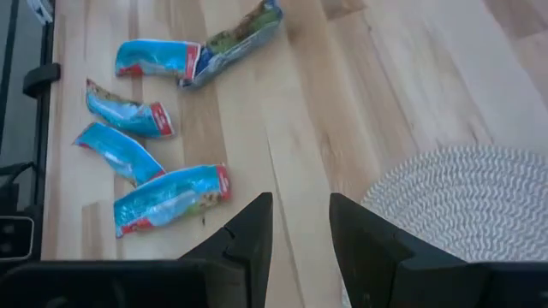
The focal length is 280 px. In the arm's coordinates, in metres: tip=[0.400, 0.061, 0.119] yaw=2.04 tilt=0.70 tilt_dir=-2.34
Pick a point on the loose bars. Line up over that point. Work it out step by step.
Loose bars: at (246, 44)
Going straight down, the gripper lands at: (330, 223)
Error right in the picture ≈ -0.072 m
Error up in the picture ≈ 0.174 m
Picture right, in the arm's axes = (cos(yaw), sin(yaw)) = (cos(2.04), sin(2.04)) = (-0.452, 0.892)
Picture up, in the arm's axes = (-sin(yaw), cos(yaw)) = (-0.892, -0.452)
Move = error right × picture right + error up × picture up = -0.072 × (-0.452, 0.892) + 0.174 × (-0.892, -0.452) = (-0.123, -0.143) m
Target = tip + move = (0.400, 0.061) + (-0.123, -0.143) = (0.277, -0.082) m
Distance to move = √((-0.123)² + (-0.143)²) = 0.189 m
Lined up to begin with (within 0.02 m)? 0.189 ≥ 0.02, so no
